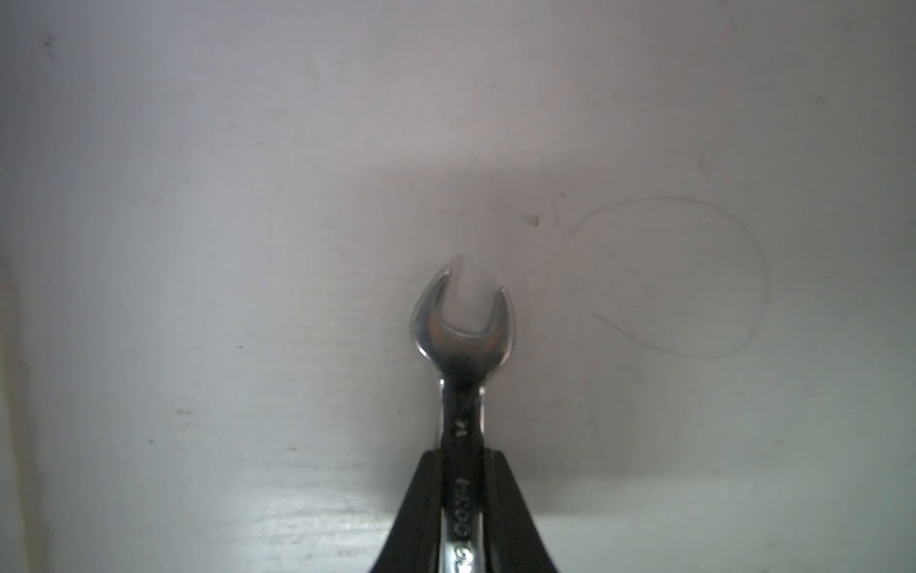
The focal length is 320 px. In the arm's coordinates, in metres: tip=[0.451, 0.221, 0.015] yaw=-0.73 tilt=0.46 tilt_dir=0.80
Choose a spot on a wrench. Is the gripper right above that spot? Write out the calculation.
Wrench: pixel (463, 352)
Where the gripper would land: (458, 468)
Offset right in the picture ≈ 0.001 m
Offset up in the picture ≈ 0.033 m
Picture right, in the arm's axes = (cos(yaw), sin(yaw)) = (cos(-0.73), sin(-0.73)) = (0.745, -0.667)
Picture up, in the arm's axes = (-sin(yaw), cos(yaw)) = (0.667, 0.745)
Move = offset right · picture right + offset up · picture up = 0.001 · (0.745, -0.667) + 0.033 · (0.667, 0.745) = (0.023, 0.024) m
Target = tip + move = (0.451, 0.221) + (0.023, 0.024) = (0.474, 0.245) m
Length of the move = √(0.023² + 0.024²) = 0.033 m
Lined up (within 0.02 m)? 0.033 ≥ 0.02, so no
